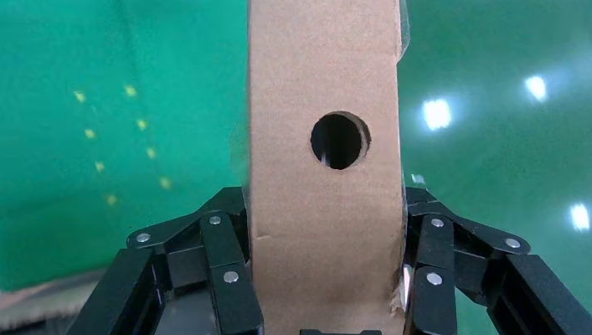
> 50 millimetres — is the spot at (308, 305) closer than that to the camera? Return a boolean.
False
> what depth is the spot at (340, 301) at
[mm] Just the number.
117
> Give an estimate of the distance between the spot at (340, 301) and the spot at (308, 305). [mm] Just the number.
10
> Which is closer to the camera if you compare the spot at (109, 304) and the spot at (377, 253)?
spot at (109, 304)
> The spot at (366, 263): more than 200 millimetres from the lens or not? Return a boolean.
False
> What distance separates the spot at (218, 233) from the camera? [mm] Just the number.
110
> I want to know how far the spot at (280, 317) is from the camera. [mm] Just the number.
116
> Find the distance between the spot at (109, 304) and the spot at (218, 233). [mm] Just the number.
35
